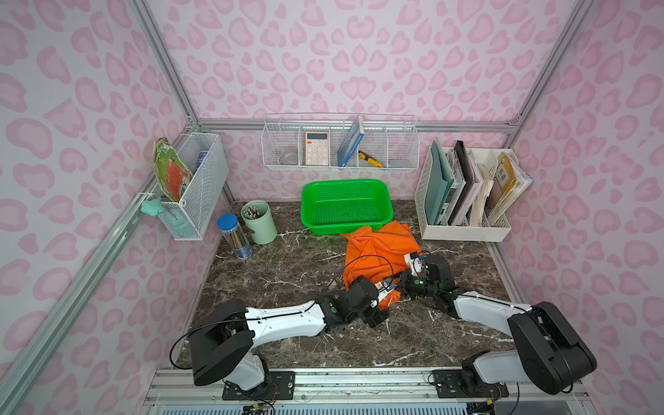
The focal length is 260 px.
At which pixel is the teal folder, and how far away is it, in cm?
(439, 186), 88.8 cm
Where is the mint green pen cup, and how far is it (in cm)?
(256, 214), 95.0 cm
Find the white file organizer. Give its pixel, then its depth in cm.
(449, 202), 100.9 cm
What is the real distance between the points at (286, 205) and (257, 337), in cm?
82.7
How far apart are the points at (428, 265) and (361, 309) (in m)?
0.233
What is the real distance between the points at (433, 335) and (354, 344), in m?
0.259
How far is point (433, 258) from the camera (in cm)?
74.0
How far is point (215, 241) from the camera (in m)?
1.142
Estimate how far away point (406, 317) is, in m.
0.877
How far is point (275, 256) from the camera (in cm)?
104.0
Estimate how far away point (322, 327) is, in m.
0.569
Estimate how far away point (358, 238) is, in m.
1.000
